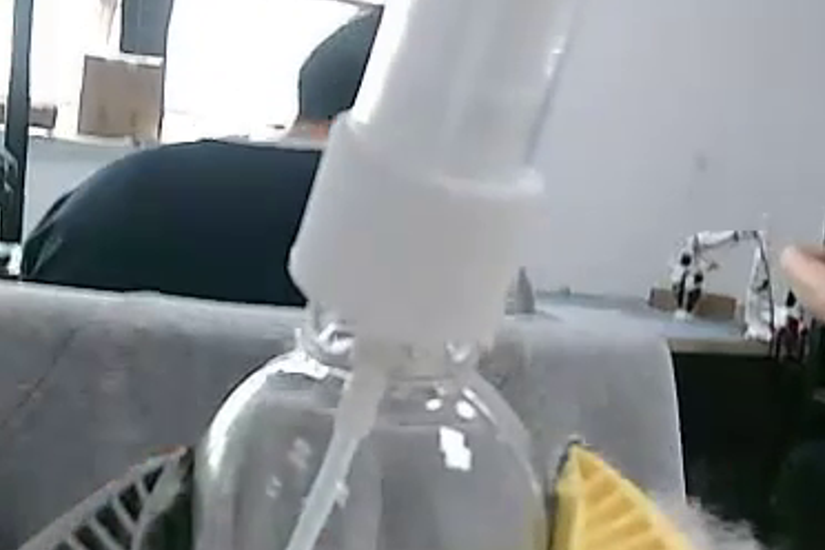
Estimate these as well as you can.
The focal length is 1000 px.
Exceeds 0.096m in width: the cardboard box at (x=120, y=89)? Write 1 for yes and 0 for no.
1
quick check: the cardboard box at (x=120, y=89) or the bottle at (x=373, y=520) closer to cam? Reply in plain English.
Comparing the cardboard box at (x=120, y=89) with the bottle at (x=373, y=520), the nearer to the camera is the bottle.
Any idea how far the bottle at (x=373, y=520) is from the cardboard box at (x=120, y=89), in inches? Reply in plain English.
From the bottle at (x=373, y=520) to the cardboard box at (x=120, y=89) it is 104.3in.
